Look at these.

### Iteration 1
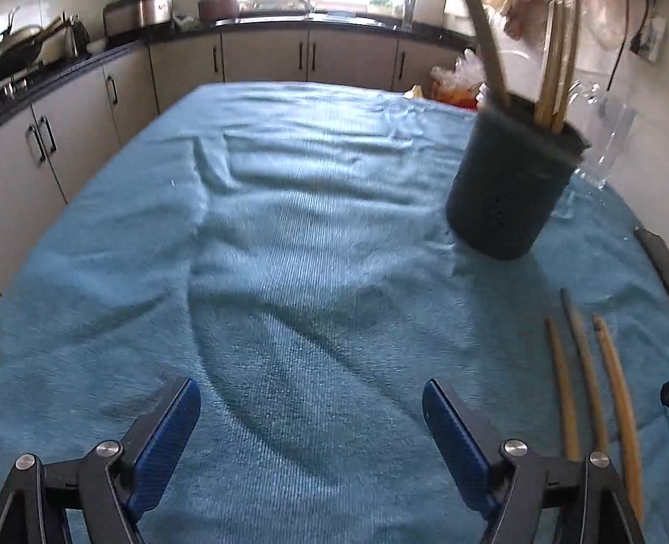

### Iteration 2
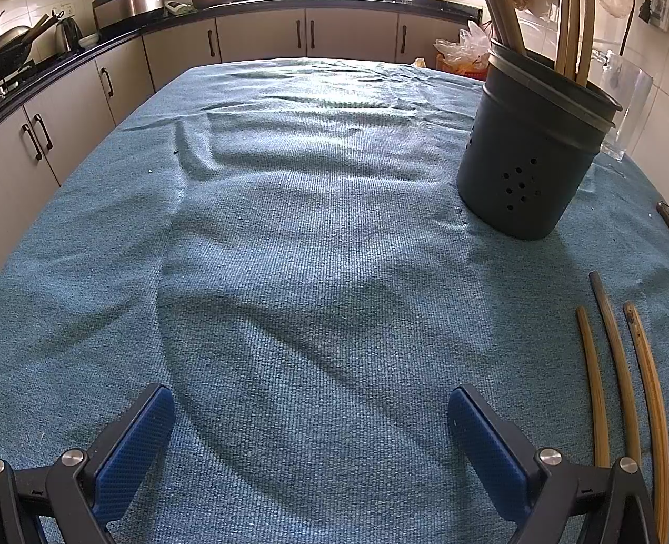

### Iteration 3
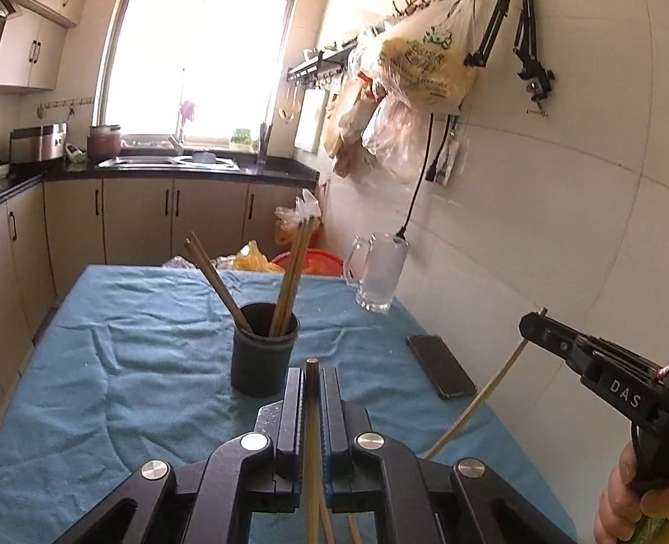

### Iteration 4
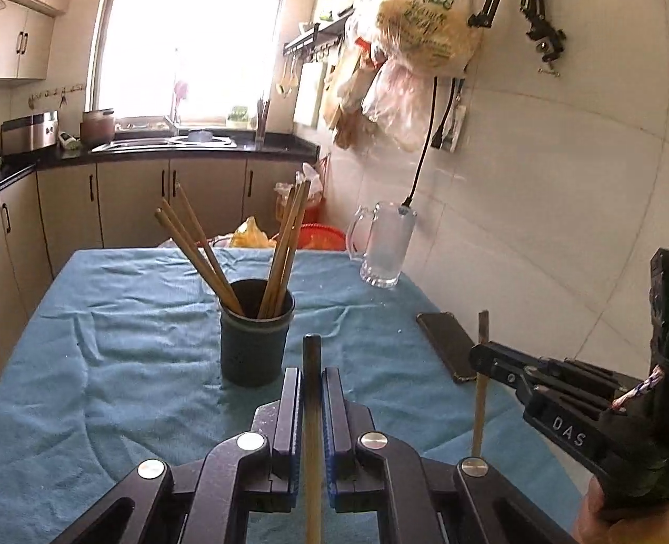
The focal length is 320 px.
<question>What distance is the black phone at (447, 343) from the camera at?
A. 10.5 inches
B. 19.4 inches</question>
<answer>B.</answer>
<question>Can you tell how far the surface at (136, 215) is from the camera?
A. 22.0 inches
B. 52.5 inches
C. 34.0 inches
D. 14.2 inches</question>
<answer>B.</answer>
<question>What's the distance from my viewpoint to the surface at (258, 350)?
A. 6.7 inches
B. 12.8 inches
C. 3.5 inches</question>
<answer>B.</answer>
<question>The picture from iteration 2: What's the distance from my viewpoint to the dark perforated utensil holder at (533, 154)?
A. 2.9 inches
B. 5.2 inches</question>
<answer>B.</answer>
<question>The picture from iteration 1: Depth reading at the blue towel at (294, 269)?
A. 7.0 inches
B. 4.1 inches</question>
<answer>A.</answer>
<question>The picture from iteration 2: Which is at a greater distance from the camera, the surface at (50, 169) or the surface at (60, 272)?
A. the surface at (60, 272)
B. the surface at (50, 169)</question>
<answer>B.</answer>
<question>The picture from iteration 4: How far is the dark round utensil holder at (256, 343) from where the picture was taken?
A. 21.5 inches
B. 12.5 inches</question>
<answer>B.</answer>
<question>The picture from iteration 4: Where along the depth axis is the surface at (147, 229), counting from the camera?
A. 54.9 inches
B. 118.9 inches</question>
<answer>A.</answer>
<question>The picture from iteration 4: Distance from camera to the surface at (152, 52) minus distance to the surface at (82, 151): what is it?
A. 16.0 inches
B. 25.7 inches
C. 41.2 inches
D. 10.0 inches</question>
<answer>D.</answer>
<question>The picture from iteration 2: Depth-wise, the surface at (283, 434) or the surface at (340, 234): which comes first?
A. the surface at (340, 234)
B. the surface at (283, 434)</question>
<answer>B.</answer>
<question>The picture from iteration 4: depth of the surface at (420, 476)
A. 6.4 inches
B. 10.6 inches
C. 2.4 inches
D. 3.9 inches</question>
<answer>C.</answer>
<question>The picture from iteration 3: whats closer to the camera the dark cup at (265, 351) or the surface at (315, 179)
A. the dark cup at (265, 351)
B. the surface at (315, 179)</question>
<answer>A.</answer>
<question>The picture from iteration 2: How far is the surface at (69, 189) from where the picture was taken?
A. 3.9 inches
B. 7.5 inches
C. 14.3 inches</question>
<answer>B.</answer>
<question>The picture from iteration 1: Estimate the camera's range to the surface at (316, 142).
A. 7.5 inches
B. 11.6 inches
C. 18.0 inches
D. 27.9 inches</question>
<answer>B.</answer>
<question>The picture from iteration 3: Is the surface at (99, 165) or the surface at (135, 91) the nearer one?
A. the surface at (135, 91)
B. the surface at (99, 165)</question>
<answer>B.</answer>
